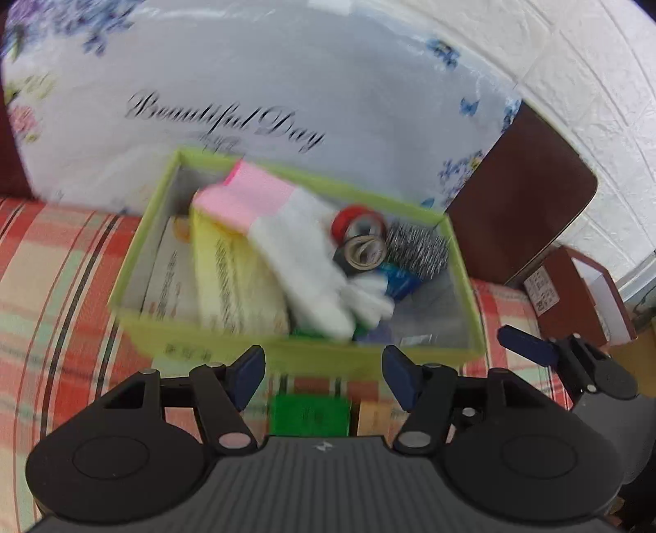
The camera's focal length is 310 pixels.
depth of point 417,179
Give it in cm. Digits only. 26.9
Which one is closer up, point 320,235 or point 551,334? point 320,235
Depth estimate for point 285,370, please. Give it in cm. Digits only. 22.5
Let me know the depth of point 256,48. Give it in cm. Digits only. 16.5
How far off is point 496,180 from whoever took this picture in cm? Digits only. 27.0
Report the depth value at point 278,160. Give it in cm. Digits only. 24.7
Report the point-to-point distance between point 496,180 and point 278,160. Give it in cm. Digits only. 22.0
